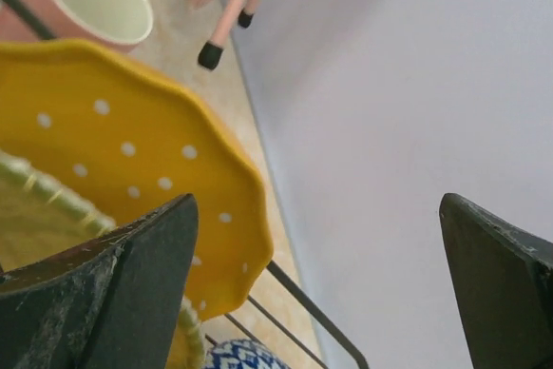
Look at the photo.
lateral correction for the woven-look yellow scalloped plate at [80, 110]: Left.
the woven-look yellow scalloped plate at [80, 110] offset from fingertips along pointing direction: 6.6 centimetres.
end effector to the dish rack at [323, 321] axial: 3.1 centimetres.
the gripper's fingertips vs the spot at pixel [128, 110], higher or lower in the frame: Lower.
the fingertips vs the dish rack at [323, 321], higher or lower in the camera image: Higher.
